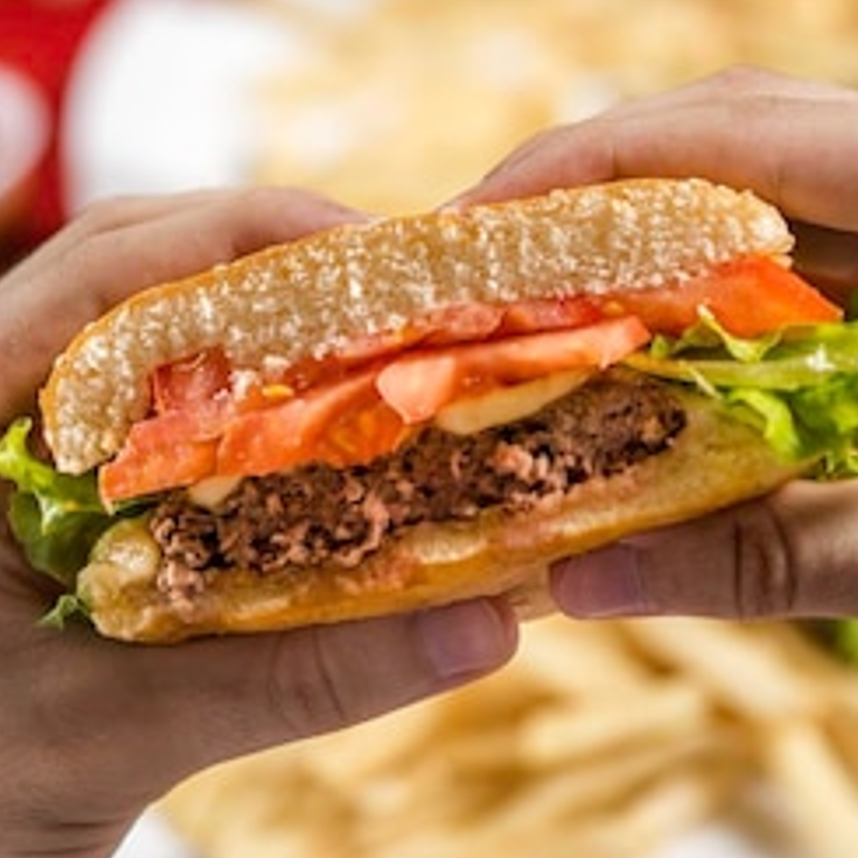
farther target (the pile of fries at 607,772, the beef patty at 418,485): the pile of fries
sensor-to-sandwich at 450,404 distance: 59.6 centimetres
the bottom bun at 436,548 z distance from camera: 59.5 centimetres
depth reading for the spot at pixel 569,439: 60.0 centimetres
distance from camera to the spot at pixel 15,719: 58.5 centimetres
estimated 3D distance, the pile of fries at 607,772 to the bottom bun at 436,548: 17.2 centimetres
